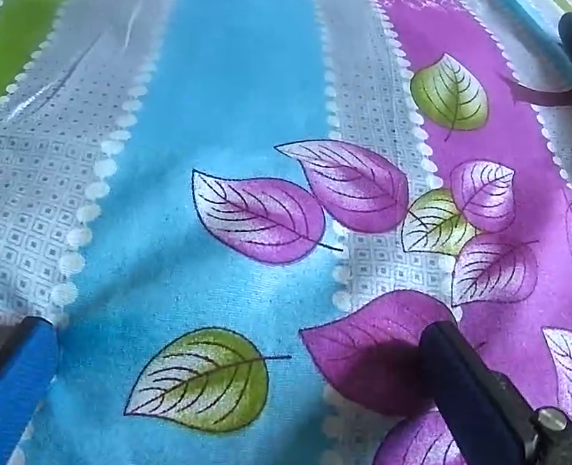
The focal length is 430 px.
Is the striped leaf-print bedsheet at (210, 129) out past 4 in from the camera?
Yes

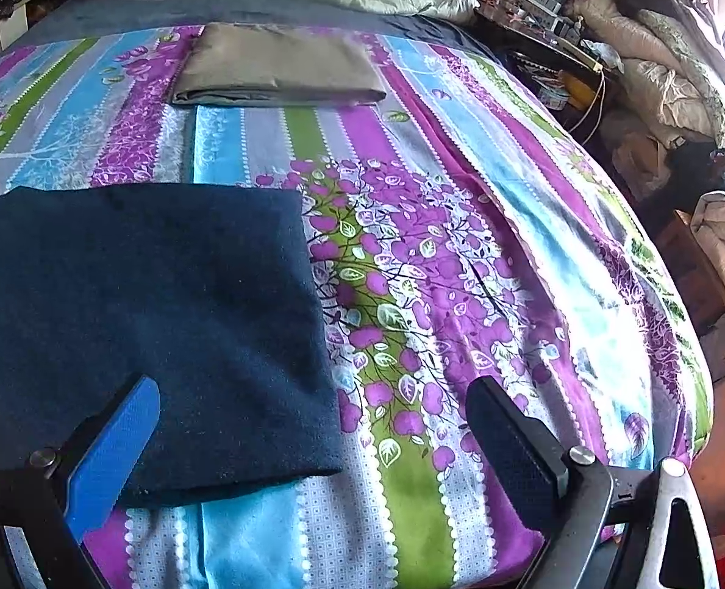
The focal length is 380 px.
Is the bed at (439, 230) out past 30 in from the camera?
No

